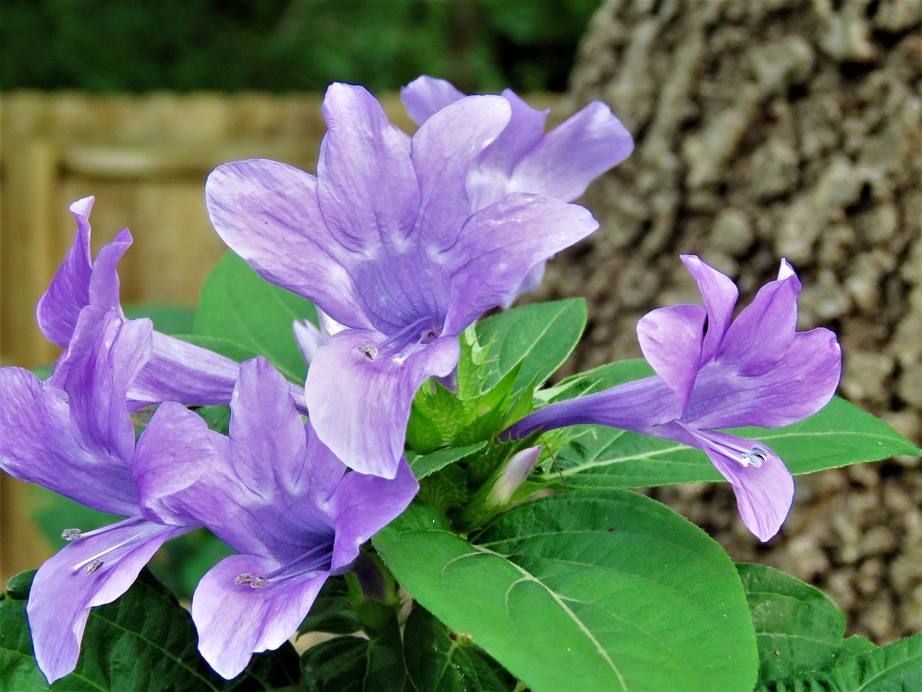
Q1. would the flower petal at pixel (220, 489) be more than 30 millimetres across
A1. No.

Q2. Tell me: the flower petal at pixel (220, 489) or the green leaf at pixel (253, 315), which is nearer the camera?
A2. The flower petal.

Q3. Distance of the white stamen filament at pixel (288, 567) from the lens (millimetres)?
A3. Approx. 141 millimetres.

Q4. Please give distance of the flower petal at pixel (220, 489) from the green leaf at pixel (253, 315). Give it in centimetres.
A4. Approx. 6.8 centimetres.

